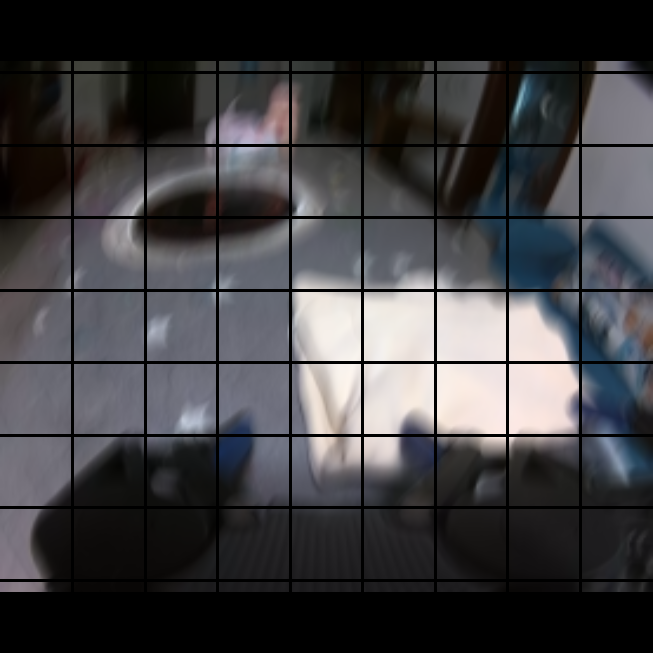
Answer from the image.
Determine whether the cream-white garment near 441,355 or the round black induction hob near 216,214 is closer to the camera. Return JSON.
{"estimate": "cream-white garment"}
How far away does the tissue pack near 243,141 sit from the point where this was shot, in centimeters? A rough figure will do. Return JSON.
{"estimate_cm": 47}
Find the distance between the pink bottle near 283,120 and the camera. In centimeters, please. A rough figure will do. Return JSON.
{"estimate_cm": 53}
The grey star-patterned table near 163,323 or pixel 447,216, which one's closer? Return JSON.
{"estimate": "grey star-patterned table near 163,323"}
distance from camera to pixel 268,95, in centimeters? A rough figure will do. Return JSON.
{"estimate_cm": 312}
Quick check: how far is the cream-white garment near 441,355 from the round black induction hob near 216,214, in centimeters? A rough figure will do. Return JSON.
{"estimate_cm": 32}
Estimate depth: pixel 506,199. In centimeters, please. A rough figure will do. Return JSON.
{"estimate_cm": 245}
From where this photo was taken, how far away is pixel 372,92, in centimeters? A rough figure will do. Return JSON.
{"estimate_cm": 298}
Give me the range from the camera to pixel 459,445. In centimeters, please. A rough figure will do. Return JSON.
{"estimate_cm": 10}
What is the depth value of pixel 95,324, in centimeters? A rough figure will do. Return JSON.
{"estimate_cm": 20}
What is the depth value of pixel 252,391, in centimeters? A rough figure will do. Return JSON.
{"estimate_cm": 19}
